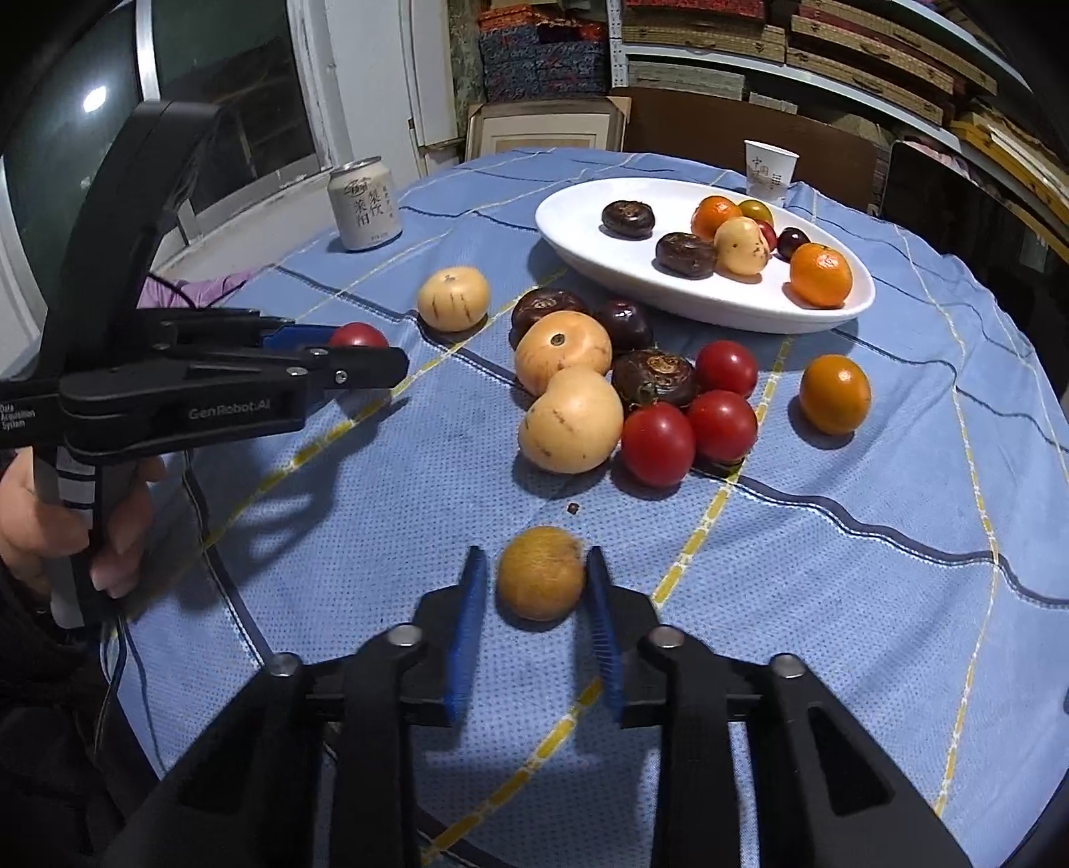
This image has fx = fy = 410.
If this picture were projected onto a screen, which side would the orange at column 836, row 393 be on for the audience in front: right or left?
right
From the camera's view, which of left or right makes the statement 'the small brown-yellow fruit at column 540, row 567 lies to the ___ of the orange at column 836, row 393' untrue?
right
